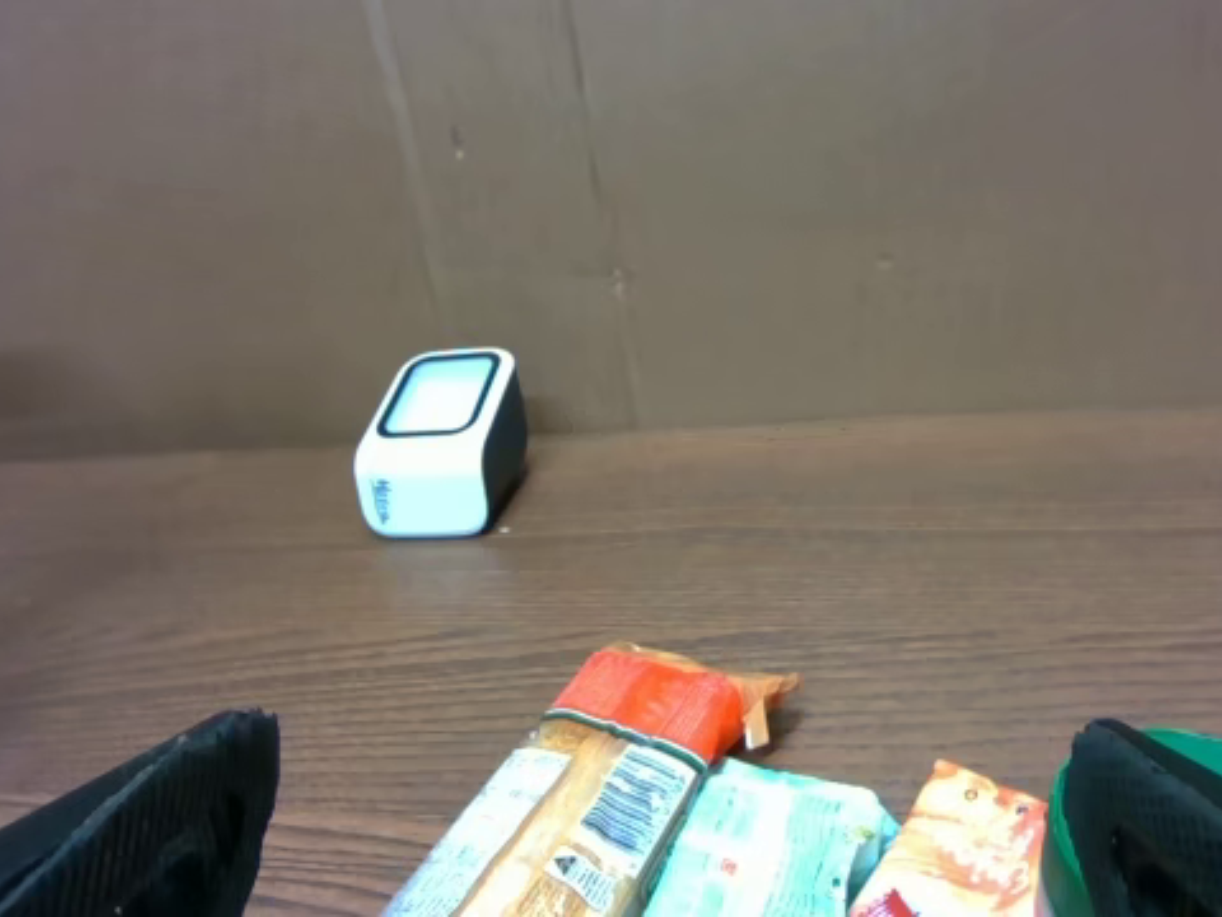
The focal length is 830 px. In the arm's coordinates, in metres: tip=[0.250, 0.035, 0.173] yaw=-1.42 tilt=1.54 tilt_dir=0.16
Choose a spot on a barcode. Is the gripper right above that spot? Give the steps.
Barcode: pixel (645, 788)
Going straight down, the gripper lands: below the picture
Offset right in the picture ≈ -0.031 m
Offset up in the picture ≈ 0.136 m
Picture right, in the arm's axes = (cos(yaw), sin(yaw)) = (cos(-1.42), sin(-1.42)) = (0.150, -0.989)
Picture up, in the arm's axes = (-sin(yaw), cos(yaw)) = (0.989, 0.150)
Move = offset right * picture right + offset up * picture up = -0.031 * (0.150, -0.989) + 0.136 * (0.989, 0.150) = (0.130, 0.051) m
Target = tip + move = (0.250, 0.035) + (0.130, 0.051) = (0.380, 0.086) m
Distance to move = sqrt(0.130^2 + 0.051^2) = 0.140 m
Lined up (within 0.02 m)? 0.140 >= 0.02, so no
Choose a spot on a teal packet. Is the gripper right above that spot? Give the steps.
Teal packet: pixel (787, 836)
Going straight down, the gripper lands: below the picture
Offset right in the picture ≈ 0.016 m
Offset up in the picture ≈ 0.120 m
Picture right, in the arm's axes = (cos(yaw), sin(yaw)) = (cos(-1.42), sin(-1.42)) = (0.150, -0.989)
Picture up, in the arm's axes = (-sin(yaw), cos(yaw)) = (0.989, 0.150)
Move = offset right * picture right + offset up * picture up = 0.016 * (0.150, -0.989) + 0.120 * (0.989, 0.150) = (0.121, 0.002) m
Target = tip + move = (0.250, 0.035) + (0.121, 0.002) = (0.371, 0.037) m
Distance to move = sqrt(0.121^2 + 0.002^2) = 0.121 m
Lined up (within 0.02 m)? 0.121 >= 0.02, so no
